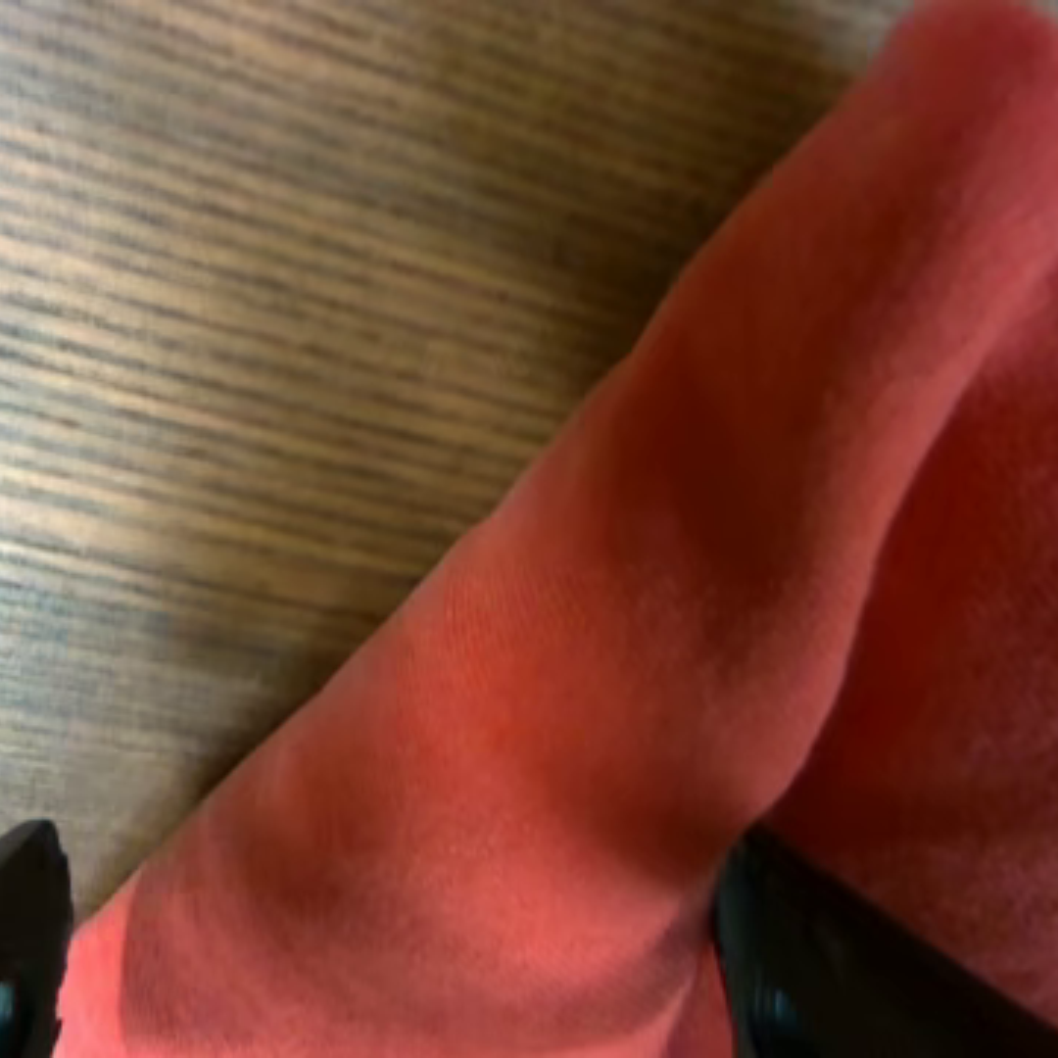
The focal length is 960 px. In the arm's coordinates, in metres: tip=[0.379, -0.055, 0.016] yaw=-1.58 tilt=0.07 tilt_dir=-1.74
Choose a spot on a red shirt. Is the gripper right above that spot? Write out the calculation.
Red shirt: at (780, 592)
Where the gripper would land: (389, 867)
Gap right in the image ≈ 0.033 m
Gap up in the image ≈ 0.032 m
Image right, in the arm's axes = (cos(yaw), sin(yaw)) = (cos(-1.58), sin(-1.58)) = (-0.009, -1.000)
Image up, in the arm's axes = (-sin(yaw), cos(yaw)) = (1.000, -0.009)
Move = gap right * image right + gap up * image up = 0.033 * (-0.009, -1.000) + 0.032 * (1.000, -0.009) = (0.032, -0.033) m
Target = tip + move = (0.379, -0.055) + (0.032, -0.033) = (0.411, -0.088) m
Length of the move = sqrt(0.032^2 + (-0.033)^2) = 0.046 m
Lined up (within 0.02 m)? 0.046 >= 0.02, so no
